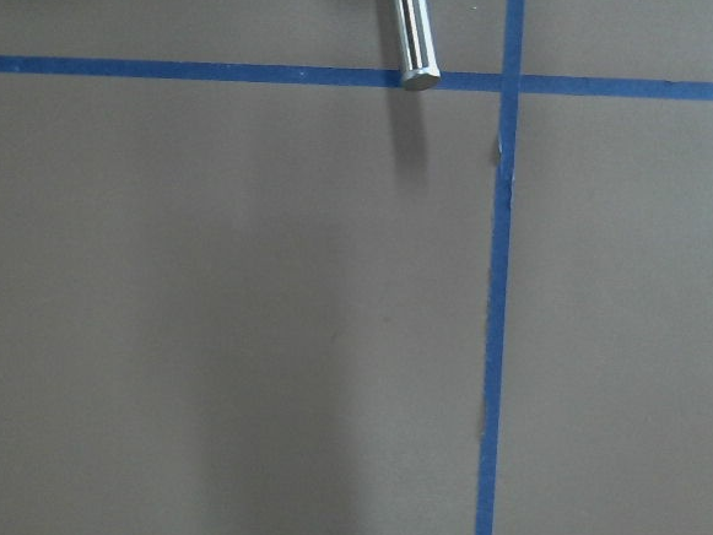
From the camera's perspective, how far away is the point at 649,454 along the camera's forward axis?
0.33 m

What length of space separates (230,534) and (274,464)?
0.05 metres

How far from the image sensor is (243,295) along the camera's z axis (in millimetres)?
337

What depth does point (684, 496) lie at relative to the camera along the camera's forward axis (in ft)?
1.07

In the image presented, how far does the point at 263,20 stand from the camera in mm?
330

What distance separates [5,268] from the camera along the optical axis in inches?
13.51

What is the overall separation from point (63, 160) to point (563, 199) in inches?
11.63

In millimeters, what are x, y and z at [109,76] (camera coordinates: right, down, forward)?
(-146, -113, 336)

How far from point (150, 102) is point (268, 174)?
8.2 centimetres

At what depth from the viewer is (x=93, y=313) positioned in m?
0.34

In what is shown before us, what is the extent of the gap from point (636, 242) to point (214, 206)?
245 millimetres

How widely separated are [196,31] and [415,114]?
137mm

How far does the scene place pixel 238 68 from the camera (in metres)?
0.33

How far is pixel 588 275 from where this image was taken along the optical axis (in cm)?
32.6

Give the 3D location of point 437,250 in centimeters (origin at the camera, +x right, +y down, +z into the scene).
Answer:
(4.7, -1.0, 33.0)

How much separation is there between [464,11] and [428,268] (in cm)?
14.8

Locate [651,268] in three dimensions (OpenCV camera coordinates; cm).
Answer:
(16.9, 0.0, 32.4)

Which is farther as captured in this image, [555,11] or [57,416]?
[57,416]

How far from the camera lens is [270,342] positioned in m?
0.34

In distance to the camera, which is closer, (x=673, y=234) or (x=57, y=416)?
(x=673, y=234)
